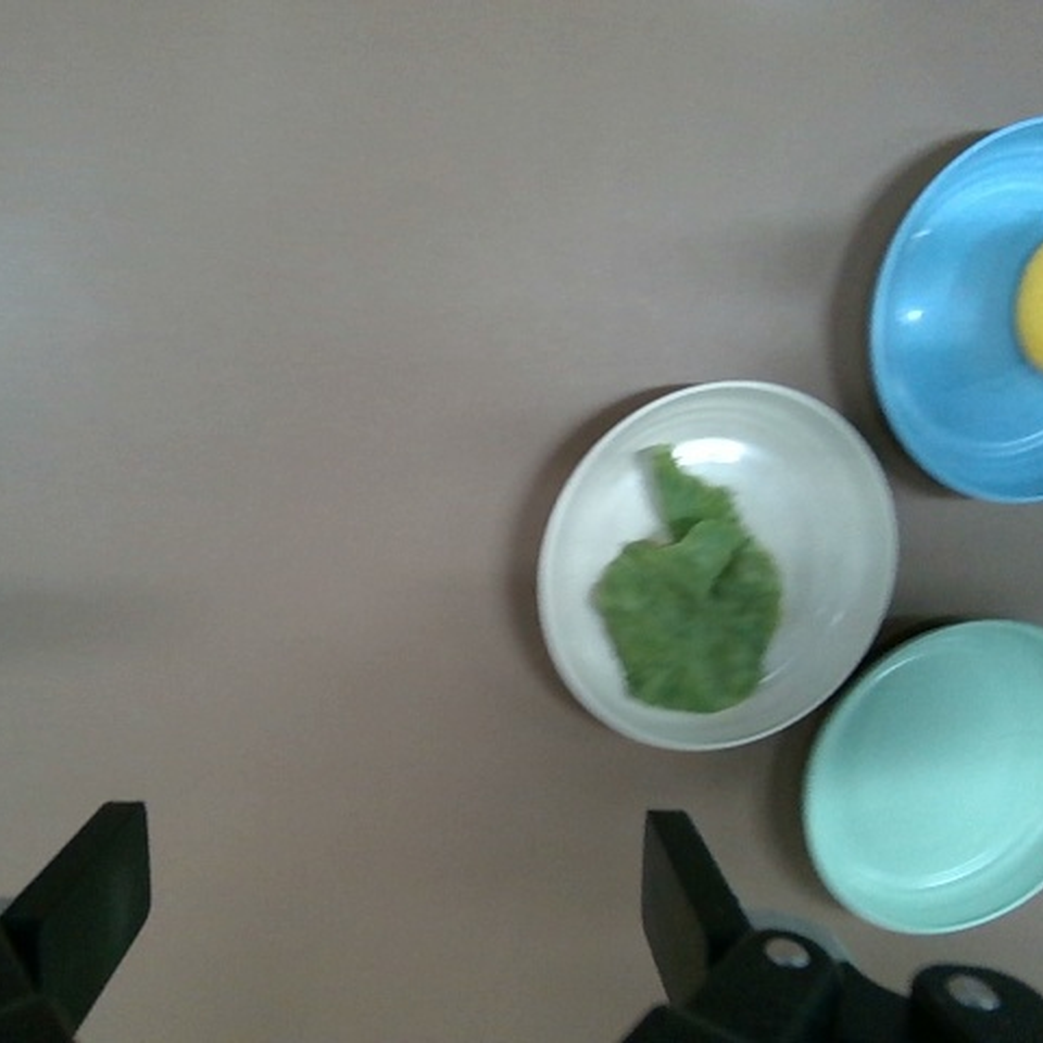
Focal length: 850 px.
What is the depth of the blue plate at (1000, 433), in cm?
43.8
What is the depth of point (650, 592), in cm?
44.7
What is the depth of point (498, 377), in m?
0.427
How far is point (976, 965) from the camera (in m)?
0.548
